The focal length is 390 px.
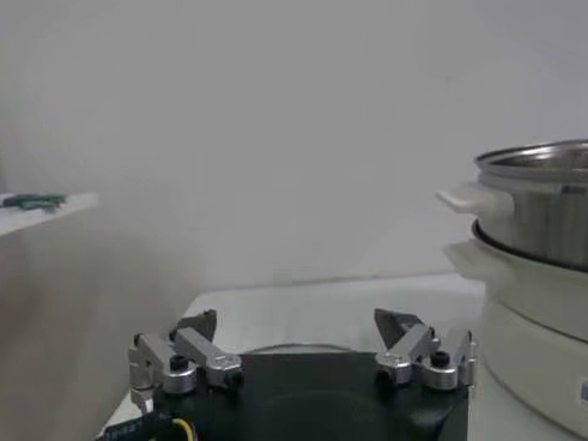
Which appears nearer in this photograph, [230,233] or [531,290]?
[531,290]

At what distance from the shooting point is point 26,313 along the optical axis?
76.2 cm

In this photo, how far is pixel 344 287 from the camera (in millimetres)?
686

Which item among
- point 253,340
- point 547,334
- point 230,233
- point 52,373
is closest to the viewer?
point 547,334

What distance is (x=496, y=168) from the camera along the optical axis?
0.35m

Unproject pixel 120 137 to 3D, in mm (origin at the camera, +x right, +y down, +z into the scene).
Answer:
(-305, -146, 676)

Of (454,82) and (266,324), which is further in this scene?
(454,82)

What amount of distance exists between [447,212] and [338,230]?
0.614 feet

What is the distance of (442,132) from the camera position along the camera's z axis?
65.3 cm

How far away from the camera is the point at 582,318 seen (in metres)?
0.30

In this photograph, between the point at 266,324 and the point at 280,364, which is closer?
the point at 280,364

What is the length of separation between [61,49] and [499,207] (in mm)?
705

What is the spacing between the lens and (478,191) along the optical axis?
1.174 ft

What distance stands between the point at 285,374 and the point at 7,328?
0.86m

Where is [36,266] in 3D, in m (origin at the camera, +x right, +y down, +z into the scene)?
(-0.502, 0.090, 0.737)

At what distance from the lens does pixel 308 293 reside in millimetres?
672

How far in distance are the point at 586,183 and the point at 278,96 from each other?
47.3cm

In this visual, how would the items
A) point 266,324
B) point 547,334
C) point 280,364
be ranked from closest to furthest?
point 280,364
point 547,334
point 266,324

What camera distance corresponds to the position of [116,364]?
2.556 feet

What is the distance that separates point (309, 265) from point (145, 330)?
350mm

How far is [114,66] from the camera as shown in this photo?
0.65 m

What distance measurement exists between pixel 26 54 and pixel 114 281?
0.43m

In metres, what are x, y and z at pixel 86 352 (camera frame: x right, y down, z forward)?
(-0.423, 0.269, 0.776)
